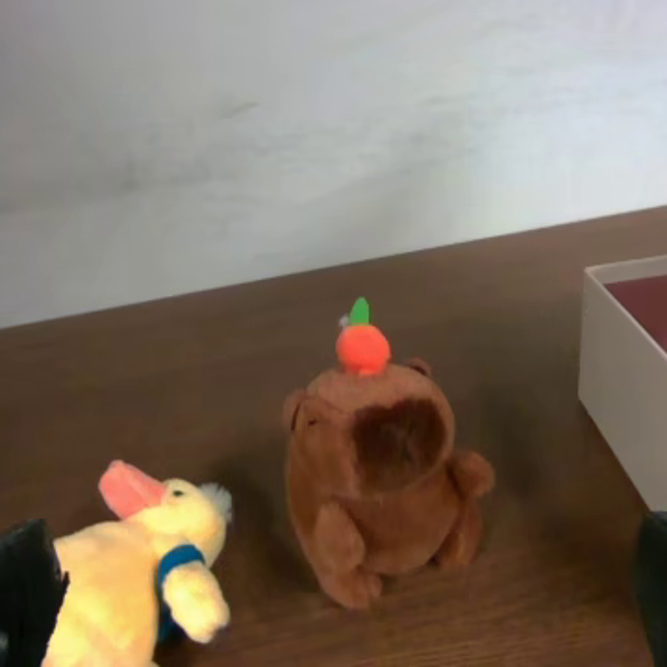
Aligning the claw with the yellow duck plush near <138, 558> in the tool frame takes 9.3 centimeters to the left and 13.0 centimeters down.
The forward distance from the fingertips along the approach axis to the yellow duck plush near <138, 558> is 12.1 centimeters.
